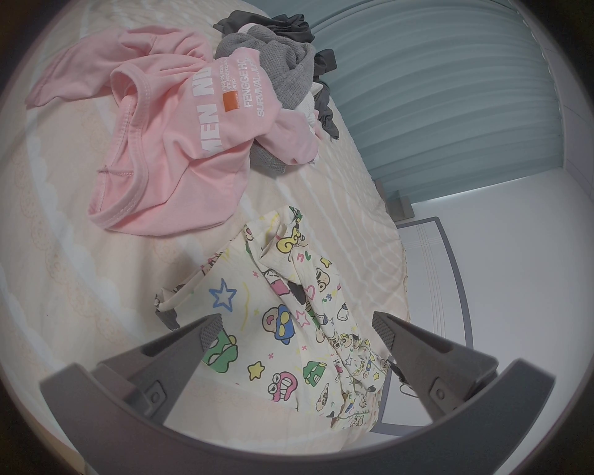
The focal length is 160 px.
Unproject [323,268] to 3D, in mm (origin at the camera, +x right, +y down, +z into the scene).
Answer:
(41, 44, 229)

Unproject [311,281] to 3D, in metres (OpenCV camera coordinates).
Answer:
(0.019, 0.053, 0.190)

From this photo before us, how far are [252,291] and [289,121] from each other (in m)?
0.182

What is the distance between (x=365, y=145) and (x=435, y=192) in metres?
0.837

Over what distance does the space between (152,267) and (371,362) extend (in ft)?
1.547

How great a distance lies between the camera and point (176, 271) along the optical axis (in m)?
0.108

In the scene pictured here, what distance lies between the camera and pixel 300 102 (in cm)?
16.2

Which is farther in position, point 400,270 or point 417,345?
point 400,270

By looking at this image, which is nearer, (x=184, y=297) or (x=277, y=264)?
(x=184, y=297)

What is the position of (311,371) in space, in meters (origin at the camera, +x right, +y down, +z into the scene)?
(0.023, 0.199, 0.196)

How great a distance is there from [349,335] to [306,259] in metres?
0.198

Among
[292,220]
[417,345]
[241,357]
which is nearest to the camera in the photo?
[417,345]

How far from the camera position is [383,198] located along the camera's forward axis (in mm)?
1351

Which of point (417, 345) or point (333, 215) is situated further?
point (333, 215)

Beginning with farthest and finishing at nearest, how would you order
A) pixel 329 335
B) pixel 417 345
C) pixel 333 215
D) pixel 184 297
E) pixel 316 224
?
pixel 333 215 → pixel 316 224 → pixel 329 335 → pixel 184 297 → pixel 417 345

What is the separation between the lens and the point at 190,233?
12.4 centimetres

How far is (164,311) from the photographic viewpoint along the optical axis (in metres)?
0.079

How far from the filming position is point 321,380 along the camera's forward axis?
200 millimetres

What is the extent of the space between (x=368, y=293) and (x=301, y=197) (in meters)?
0.362

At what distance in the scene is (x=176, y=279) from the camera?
0.107m

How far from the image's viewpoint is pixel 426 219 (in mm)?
1143

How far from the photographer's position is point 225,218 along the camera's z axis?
14.5 centimetres

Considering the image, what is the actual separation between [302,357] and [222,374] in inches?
4.46
